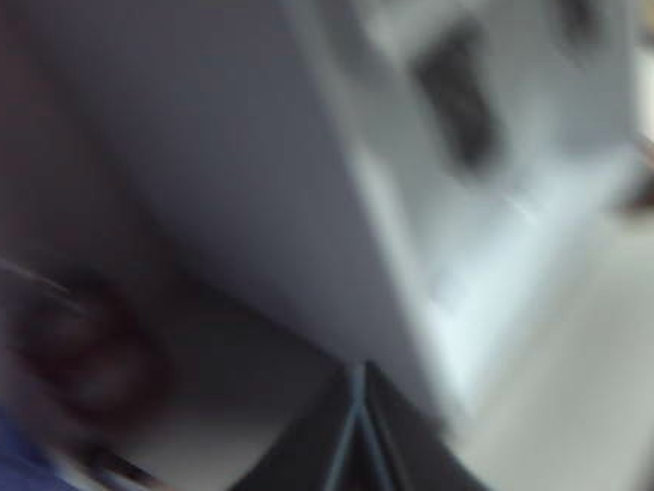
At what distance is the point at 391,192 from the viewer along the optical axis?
27.1 centimetres

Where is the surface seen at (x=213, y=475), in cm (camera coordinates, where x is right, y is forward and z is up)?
(-6.6, 41.2, -13.4)

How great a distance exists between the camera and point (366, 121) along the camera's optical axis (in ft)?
0.841

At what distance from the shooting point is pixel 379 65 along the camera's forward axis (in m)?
0.227

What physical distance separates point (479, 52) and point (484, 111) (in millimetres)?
28

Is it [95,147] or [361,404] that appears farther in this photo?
[95,147]

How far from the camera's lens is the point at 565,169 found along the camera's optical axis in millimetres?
458

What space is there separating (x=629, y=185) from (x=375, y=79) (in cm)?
27.6

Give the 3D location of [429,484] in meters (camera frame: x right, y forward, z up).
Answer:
(0.011, 0.071, -0.024)

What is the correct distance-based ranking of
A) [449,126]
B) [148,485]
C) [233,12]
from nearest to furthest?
1. [233,12]
2. [449,126]
3. [148,485]

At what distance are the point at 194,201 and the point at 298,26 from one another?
0.210 m

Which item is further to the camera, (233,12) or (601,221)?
(601,221)

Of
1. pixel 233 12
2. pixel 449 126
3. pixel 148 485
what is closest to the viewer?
pixel 233 12

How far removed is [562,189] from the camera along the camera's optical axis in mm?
456

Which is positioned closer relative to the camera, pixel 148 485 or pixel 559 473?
pixel 559 473

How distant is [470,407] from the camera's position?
1.195 feet

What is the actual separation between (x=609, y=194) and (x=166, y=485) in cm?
32.9

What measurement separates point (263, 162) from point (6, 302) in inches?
8.22

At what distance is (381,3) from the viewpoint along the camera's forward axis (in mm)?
220

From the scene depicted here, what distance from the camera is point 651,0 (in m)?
0.617

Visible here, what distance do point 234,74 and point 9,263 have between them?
22.2cm

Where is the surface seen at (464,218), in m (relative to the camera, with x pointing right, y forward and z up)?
(0.077, 0.382, 0.015)

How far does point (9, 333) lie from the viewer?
42.7 cm
